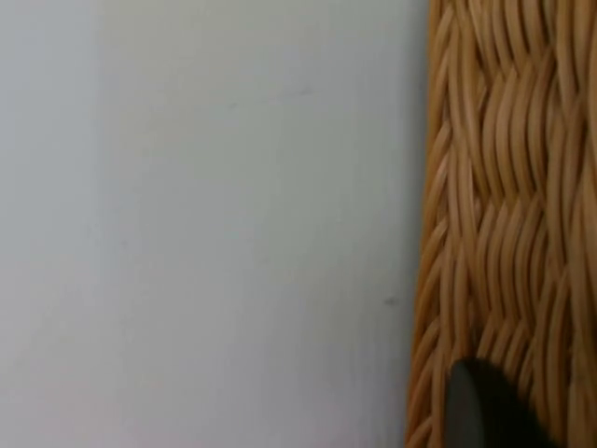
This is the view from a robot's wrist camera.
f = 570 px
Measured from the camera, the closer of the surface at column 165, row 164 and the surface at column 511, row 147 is the surface at column 511, row 147.
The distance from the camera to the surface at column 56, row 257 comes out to twelve centimetres.
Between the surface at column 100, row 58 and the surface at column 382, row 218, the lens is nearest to the surface at column 100, row 58.
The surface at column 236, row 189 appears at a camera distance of fifteen centimetres.
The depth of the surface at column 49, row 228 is twelve centimetres.
